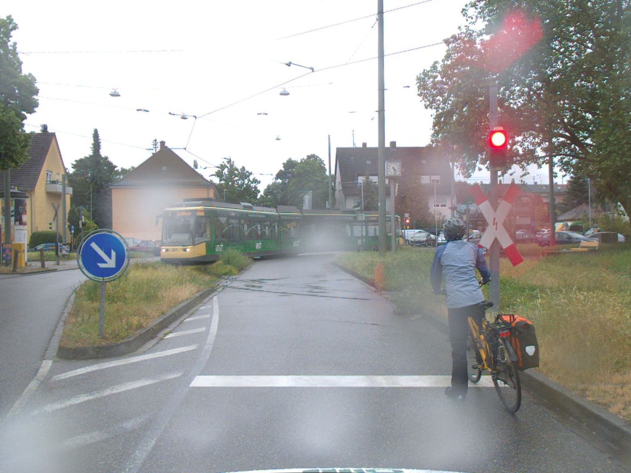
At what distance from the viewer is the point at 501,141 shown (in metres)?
37.0

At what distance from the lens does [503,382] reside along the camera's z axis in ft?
18.7

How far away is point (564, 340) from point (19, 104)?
96.1 ft

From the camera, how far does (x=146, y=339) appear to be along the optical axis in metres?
8.91

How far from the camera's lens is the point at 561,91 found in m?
31.2

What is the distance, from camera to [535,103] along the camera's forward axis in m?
30.0

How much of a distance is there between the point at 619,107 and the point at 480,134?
7.05m

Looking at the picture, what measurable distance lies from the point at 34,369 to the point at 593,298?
7.50 meters

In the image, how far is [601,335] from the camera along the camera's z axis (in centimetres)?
700

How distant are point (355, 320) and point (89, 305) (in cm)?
468

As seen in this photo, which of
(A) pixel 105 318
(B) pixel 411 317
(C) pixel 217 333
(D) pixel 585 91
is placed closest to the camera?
(C) pixel 217 333

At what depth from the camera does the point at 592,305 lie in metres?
8.98

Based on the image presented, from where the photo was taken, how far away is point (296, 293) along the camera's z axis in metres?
16.2

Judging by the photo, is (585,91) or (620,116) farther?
(585,91)

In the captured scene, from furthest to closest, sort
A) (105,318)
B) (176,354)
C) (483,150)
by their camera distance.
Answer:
1. (483,150)
2. (105,318)
3. (176,354)

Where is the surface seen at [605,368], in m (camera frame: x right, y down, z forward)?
(2.92, 1.27, 6.41)

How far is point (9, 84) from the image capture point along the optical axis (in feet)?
95.8

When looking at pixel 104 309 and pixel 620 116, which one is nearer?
pixel 104 309

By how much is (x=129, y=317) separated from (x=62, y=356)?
209 centimetres

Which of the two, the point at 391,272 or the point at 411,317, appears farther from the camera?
the point at 391,272

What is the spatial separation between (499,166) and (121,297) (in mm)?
34397

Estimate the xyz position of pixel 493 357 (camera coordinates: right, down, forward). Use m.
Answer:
(1.53, 0.99, 5.49)

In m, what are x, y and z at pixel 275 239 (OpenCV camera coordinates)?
(-2.66, 0.18, 42.80)
